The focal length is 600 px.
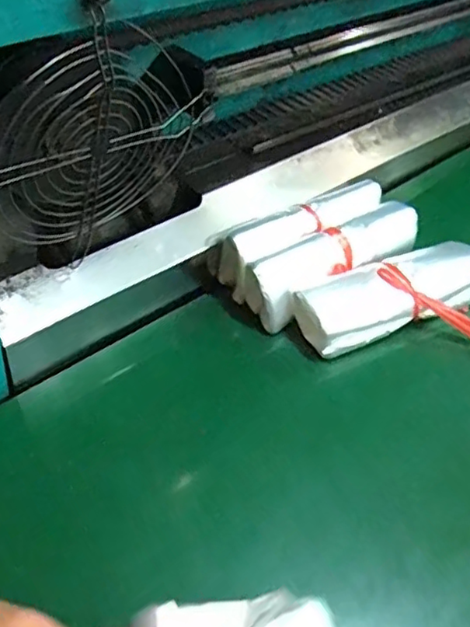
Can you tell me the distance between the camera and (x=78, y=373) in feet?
1.75

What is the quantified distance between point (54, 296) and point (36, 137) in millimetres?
171

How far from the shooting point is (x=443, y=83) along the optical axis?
2.510 feet

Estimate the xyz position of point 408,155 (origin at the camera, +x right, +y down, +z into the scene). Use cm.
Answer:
(20.8, -19.2, 72.2)

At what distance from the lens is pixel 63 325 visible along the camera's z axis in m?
0.50

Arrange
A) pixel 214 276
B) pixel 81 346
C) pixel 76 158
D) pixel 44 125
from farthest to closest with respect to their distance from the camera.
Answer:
1. pixel 214 276
2. pixel 81 346
3. pixel 76 158
4. pixel 44 125

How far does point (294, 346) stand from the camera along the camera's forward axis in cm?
57.9

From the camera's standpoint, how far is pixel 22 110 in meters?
0.33

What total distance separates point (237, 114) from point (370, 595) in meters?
0.39

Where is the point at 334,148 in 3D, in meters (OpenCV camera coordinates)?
(0.111, -0.186, 0.667)

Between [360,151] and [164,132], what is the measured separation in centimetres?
31.7

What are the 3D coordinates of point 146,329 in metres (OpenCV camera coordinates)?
(-0.083, 0.014, 0.564)

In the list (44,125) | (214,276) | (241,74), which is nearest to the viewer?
(44,125)

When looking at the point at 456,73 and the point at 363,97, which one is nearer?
the point at 363,97

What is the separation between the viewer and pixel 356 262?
594mm

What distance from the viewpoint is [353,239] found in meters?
0.60

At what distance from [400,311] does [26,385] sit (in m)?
0.34

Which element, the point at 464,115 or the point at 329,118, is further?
the point at 464,115

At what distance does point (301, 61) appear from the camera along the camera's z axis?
1.747 ft

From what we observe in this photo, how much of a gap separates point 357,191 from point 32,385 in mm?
387

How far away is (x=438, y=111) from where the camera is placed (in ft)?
2.47

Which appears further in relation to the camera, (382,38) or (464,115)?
(464,115)

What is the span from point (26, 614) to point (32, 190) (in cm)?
24.4
